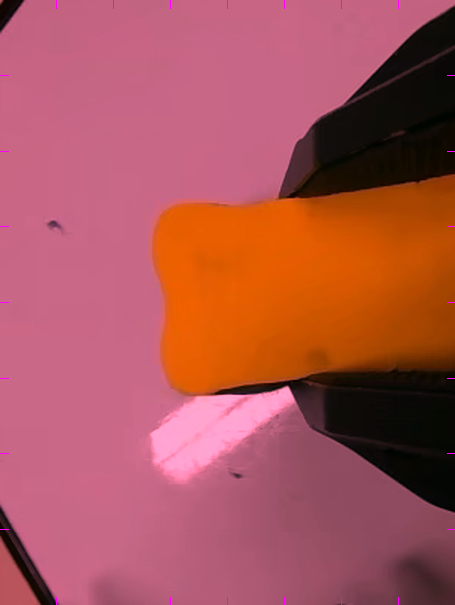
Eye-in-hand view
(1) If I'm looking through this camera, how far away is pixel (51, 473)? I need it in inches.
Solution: 5.7 in
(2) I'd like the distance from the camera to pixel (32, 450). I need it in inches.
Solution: 5.9 in
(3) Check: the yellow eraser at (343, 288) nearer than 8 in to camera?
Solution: yes
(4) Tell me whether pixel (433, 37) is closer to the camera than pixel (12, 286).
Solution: yes
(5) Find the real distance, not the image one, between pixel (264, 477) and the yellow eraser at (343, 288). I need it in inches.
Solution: 2.1 in
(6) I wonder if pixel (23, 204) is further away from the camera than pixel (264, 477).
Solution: yes
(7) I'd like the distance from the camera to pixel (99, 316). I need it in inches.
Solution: 5.6 in
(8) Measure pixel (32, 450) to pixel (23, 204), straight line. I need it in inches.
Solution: 2.5 in
